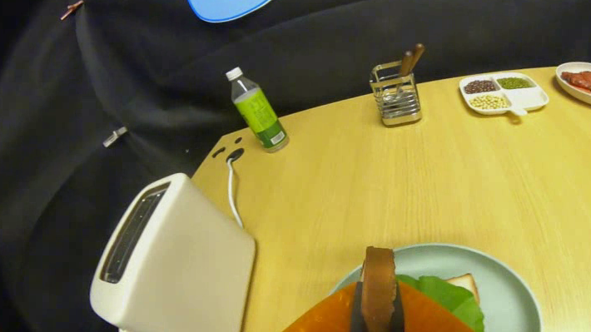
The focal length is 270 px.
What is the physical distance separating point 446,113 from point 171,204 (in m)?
0.461

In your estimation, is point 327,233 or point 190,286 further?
point 327,233

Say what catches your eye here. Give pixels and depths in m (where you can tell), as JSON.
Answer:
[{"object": "leafy greens", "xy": [450, 295]}, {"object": "green bottle", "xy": [257, 109], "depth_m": 0.553}, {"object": "white toaster", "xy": [176, 269], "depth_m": 0.226}, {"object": "wire utensil holder", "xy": [397, 92]}, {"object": "pale green plate", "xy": [509, 285], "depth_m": 0.158}]

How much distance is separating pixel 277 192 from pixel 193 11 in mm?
621

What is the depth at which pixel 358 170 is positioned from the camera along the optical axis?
419mm

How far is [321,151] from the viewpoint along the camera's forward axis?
0.516 m

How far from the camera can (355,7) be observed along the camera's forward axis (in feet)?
1.699

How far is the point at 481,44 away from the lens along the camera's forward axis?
48.2 cm

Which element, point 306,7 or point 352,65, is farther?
point 352,65

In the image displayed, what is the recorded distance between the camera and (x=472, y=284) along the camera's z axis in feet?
0.554

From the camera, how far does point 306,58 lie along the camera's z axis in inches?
25.43

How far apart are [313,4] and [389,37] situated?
0.205 meters

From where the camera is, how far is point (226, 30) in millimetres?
632

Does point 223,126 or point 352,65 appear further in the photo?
point 223,126

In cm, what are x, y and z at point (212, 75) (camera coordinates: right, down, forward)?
(-26.1, -29.7, 74.1)

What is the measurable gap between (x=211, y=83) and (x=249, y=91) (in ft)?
0.980

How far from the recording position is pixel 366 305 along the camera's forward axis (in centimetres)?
10.1

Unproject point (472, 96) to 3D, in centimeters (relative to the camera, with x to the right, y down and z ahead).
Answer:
(31.3, -15.5, 41.0)
